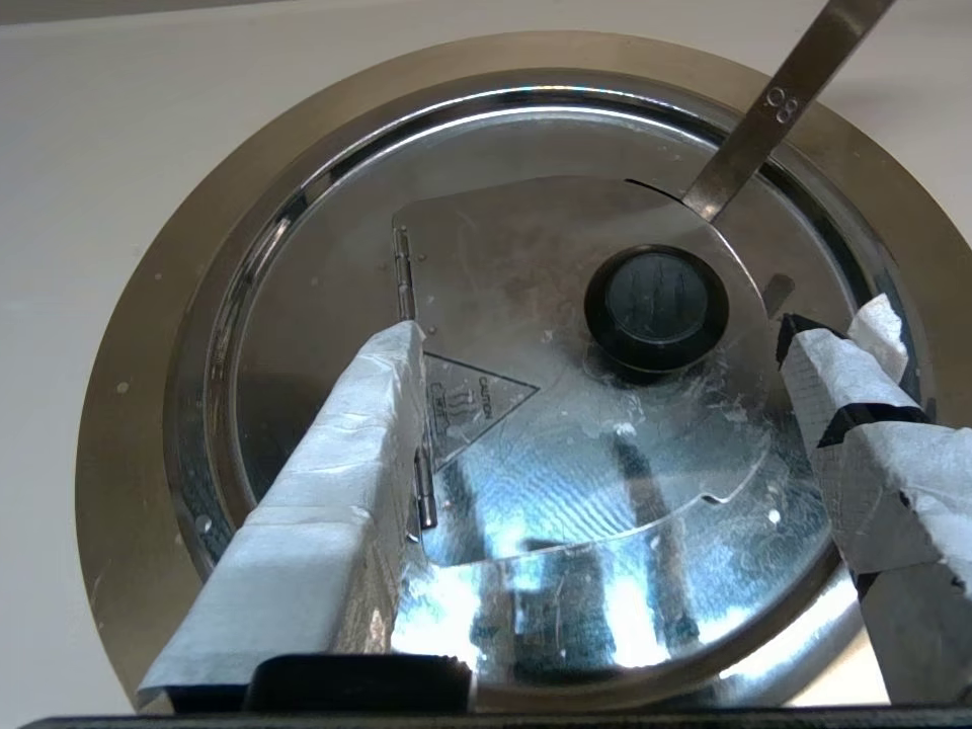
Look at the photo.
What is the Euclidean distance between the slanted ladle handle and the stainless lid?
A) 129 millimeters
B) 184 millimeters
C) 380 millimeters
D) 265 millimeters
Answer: A
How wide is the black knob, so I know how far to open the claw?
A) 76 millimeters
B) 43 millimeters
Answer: B
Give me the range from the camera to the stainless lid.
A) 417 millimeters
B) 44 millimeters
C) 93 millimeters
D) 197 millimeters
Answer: D
